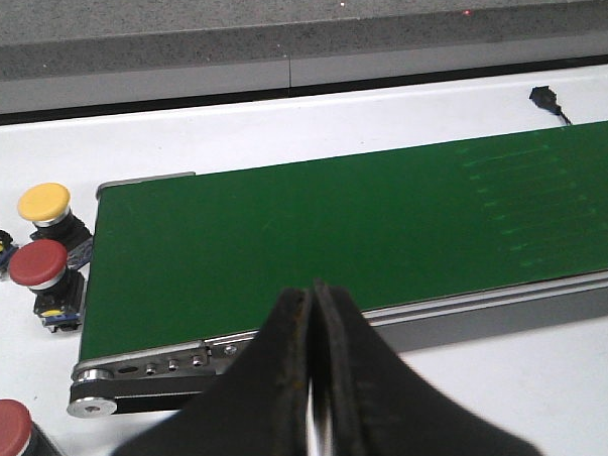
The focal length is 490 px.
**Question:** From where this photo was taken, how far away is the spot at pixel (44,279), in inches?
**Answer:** 14 inches.

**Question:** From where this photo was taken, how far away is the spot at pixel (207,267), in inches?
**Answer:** 14 inches.

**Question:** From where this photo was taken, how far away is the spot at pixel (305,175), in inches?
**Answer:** 16 inches.

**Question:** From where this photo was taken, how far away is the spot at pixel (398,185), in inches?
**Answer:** 16 inches.

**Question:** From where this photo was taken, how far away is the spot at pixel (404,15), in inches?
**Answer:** 20 inches.

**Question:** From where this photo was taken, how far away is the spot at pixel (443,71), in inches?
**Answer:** 24 inches.

